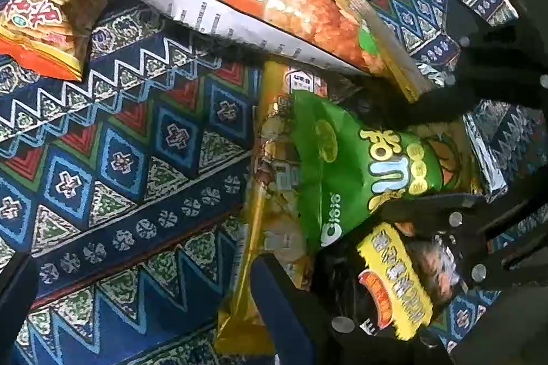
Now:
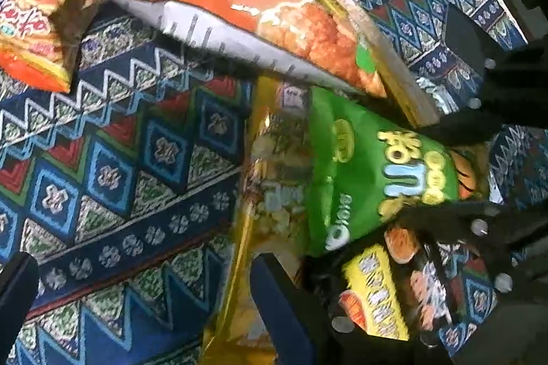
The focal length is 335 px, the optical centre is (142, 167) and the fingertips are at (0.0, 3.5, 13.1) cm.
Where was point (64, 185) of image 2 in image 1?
[77, 171]
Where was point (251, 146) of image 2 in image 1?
[261, 129]
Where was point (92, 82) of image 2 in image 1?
[103, 71]
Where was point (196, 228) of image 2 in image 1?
[208, 211]
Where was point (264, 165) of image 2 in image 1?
[273, 146]
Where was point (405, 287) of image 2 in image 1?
[419, 258]
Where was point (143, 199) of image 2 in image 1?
[155, 184]
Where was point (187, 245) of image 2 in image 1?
[200, 228]
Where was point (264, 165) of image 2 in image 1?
[274, 147]
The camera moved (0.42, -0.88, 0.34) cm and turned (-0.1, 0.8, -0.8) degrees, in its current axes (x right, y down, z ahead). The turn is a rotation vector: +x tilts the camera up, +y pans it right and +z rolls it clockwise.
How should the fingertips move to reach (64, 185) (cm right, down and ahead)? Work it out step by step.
Match in image 1: (77, 171)
Lens distortion: small
Without the rotation = (77, 171) rotated by (0.1, -0.8, 0.8) degrees = (72, 169)
Shift in y = 169 - 185 = -16 px
Pixels from centre = 169 - 167 = 2 px
Depth = (focal length * move down - pixels from centre * move ahead) / shift = (335 * (-0.88) - 2 * 0.34) / (-16) = (-294.8 - 0.68) / (-16) = -295.48 / (-16) = 18.5 cm
Right of the camera = (x - centre x) * depth / focal length = (64 - 142) * 18.5 / 335 = -4.3 cm
Down from the camera = (y - centre y) * depth / focal length = (185 - 167) * 18.5 / 335 = 1.0 cm
Offset = (right, down, depth) - fingertips = (-4.3, 1.0, 18.5) - (0.0, 3.5, 13.1) = (-4.3, -2.5, 5.4) cm
Between the fingers? no
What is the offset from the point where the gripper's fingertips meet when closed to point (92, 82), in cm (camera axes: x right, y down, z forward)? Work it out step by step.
Match in image 1: (103, 71)
Lens distortion: too large to triangulate
Estimated depth: about 20.7 cm
Right of the camera: about -3.2 cm
Down from the camera: about -5.4 cm
Offset = (right, down, depth) - fingertips = (-3.2, -5.4, 20.7) - (0.0, 3.5, 13.1) = (-3.2, -8.9, 7.6) cm
Between the fingers? no
